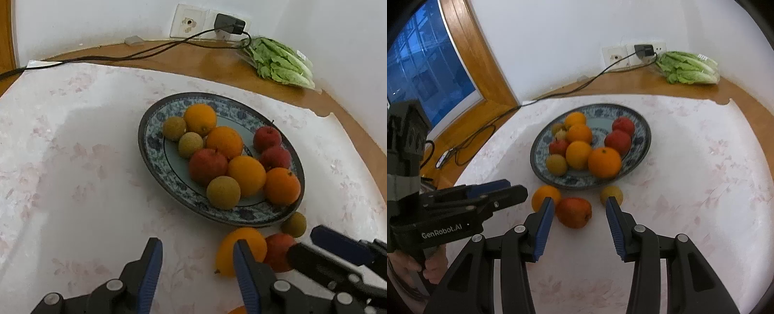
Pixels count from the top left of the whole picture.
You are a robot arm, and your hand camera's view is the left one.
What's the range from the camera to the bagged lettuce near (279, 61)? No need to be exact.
434 mm
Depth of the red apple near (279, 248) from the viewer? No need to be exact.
136 mm
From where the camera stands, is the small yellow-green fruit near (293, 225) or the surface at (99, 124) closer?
the small yellow-green fruit near (293, 225)
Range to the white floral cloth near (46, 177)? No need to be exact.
151 mm
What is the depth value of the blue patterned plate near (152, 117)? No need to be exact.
210 mm
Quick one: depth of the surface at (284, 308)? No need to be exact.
57 mm
